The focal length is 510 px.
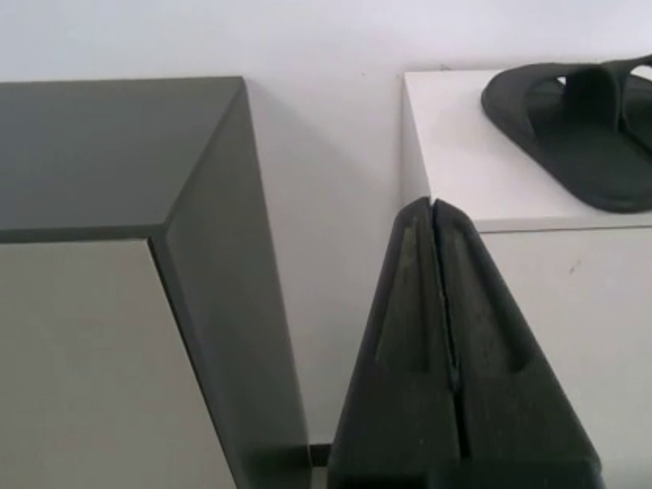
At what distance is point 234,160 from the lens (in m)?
0.478

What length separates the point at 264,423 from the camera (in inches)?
22.71

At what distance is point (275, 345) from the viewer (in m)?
0.649

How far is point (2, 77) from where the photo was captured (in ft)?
1.775

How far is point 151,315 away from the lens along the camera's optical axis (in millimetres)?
354

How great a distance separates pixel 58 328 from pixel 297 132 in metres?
0.310

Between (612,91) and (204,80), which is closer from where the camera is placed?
(612,91)

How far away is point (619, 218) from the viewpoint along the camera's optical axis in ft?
0.974

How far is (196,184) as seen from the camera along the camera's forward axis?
1.216 ft

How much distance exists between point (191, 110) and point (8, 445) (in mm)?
332

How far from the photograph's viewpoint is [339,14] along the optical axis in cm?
49.5

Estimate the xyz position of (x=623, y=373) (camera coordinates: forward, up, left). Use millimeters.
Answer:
(393, -107, -243)

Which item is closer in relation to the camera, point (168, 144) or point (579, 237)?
point (579, 237)

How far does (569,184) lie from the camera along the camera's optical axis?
1.036 feet

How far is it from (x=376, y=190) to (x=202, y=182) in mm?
280

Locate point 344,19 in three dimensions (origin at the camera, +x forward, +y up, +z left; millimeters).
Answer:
(496, 221, -16)

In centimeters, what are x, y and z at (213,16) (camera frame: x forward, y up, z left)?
(49.8, 21.9, 10.8)

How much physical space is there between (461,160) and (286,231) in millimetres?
336

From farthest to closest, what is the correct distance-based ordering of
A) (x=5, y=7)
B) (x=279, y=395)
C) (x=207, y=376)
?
(x=279, y=395) → (x=5, y=7) → (x=207, y=376)

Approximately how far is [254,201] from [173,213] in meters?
0.235

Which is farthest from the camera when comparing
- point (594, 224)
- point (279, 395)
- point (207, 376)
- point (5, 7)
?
point (279, 395)

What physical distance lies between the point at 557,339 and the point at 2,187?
0.402 meters

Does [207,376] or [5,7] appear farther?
[5,7]
